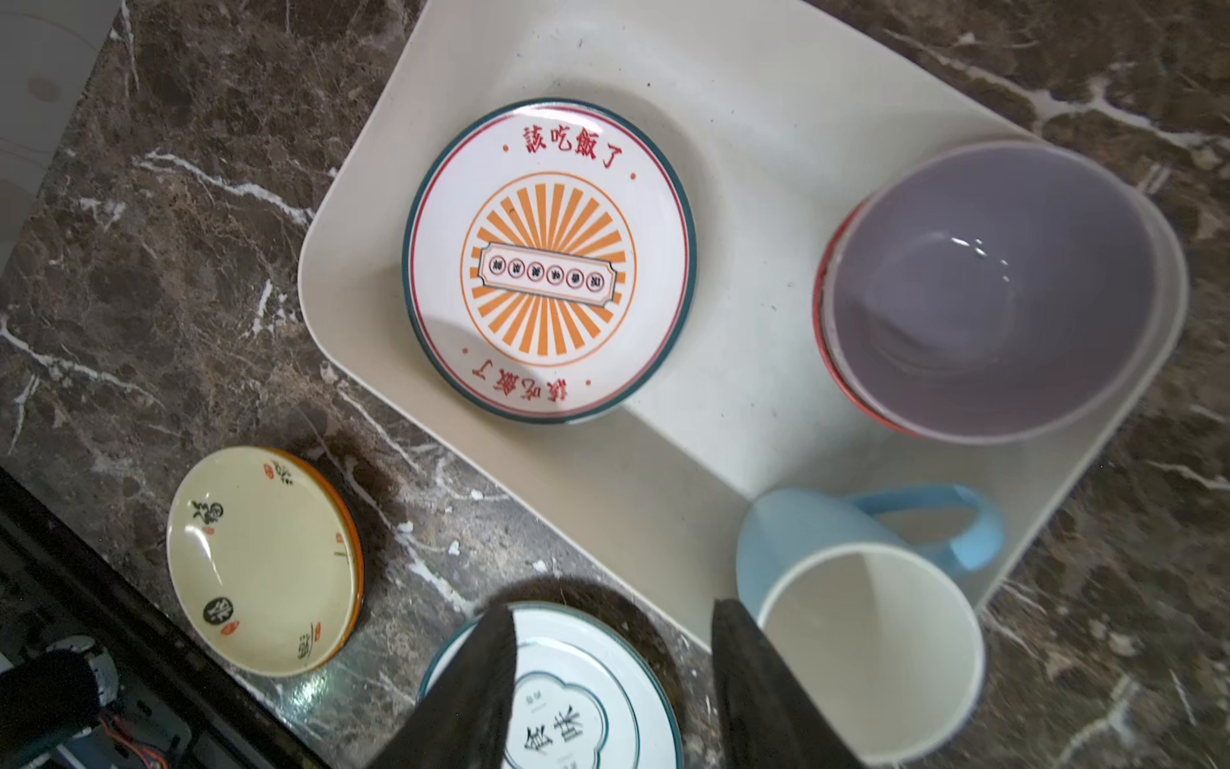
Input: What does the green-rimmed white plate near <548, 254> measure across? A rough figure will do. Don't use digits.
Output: eighteen centimetres
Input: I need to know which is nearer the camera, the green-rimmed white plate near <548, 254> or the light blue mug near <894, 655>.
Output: the light blue mug
